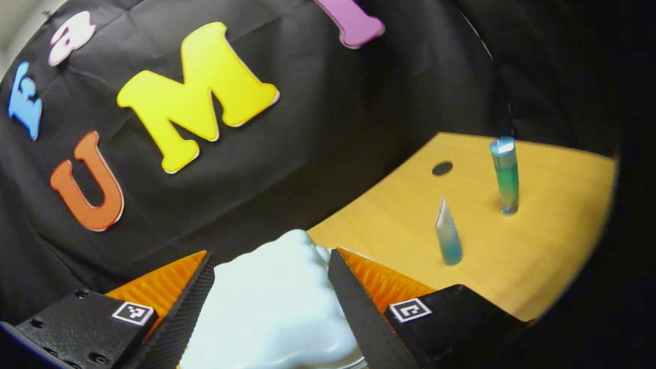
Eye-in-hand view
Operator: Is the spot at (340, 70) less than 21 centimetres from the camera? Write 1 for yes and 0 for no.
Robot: 0
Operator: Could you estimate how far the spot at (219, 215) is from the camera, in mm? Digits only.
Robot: 480
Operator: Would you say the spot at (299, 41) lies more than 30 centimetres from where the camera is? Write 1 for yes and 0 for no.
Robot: 1
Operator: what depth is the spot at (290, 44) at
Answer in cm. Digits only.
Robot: 41.2
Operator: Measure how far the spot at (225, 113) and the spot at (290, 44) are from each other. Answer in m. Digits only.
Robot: 0.223
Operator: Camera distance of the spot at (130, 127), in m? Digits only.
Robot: 0.374
